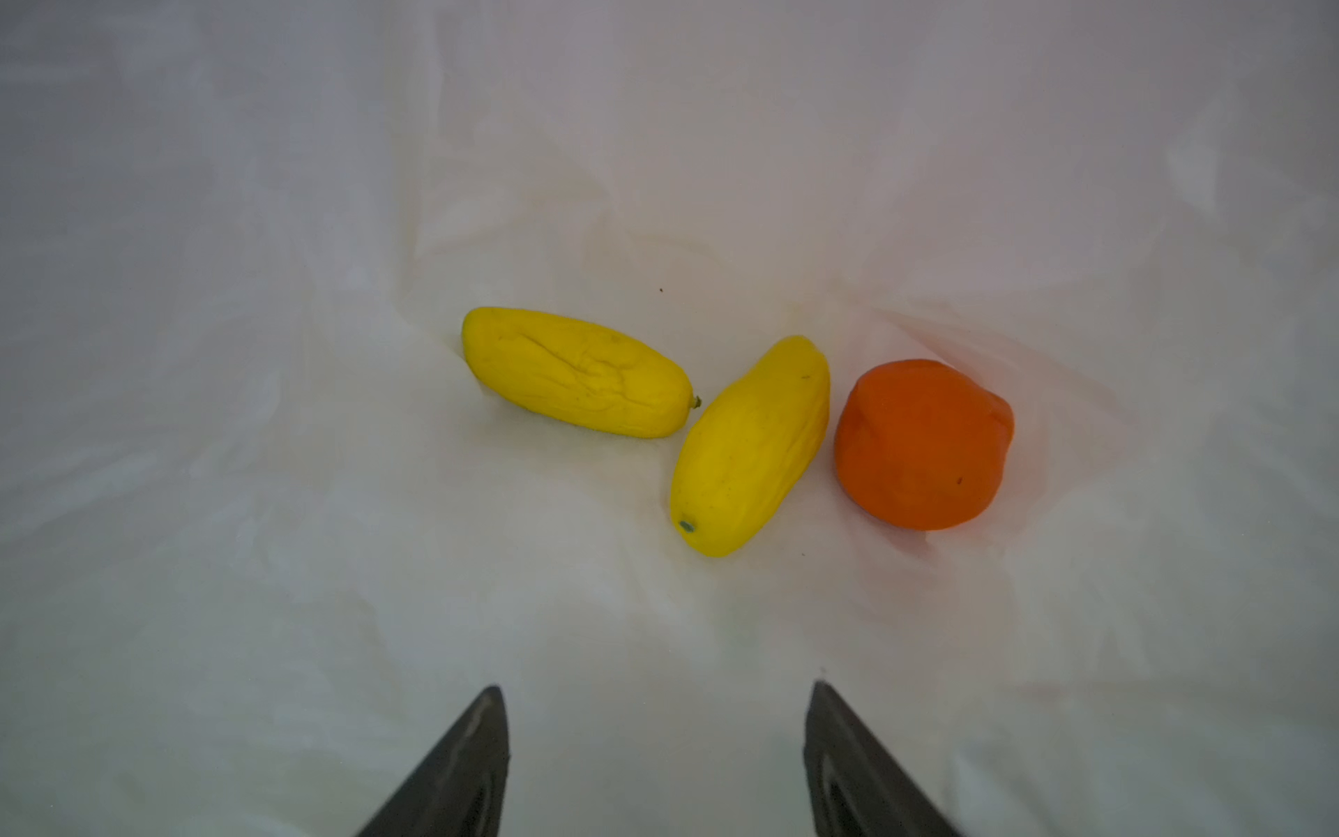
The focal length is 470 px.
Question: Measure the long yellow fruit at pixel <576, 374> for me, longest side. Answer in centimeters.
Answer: 11.1cm.

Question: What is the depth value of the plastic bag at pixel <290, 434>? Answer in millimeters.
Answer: 235mm.

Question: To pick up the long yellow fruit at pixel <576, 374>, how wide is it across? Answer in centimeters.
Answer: 4.8cm.

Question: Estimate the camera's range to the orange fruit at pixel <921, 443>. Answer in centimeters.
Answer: 20.7cm.

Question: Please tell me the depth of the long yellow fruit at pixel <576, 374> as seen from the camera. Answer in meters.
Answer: 0.221m.

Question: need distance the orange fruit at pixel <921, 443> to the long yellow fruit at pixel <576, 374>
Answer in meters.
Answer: 0.159m.

